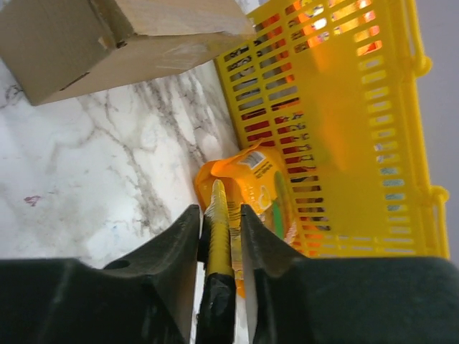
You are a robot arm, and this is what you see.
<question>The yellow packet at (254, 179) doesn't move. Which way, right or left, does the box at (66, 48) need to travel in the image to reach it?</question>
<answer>Right.</answer>
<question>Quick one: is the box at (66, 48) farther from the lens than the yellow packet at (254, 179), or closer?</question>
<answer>Closer.</answer>
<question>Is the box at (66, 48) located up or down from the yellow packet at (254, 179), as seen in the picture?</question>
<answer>Up.</answer>
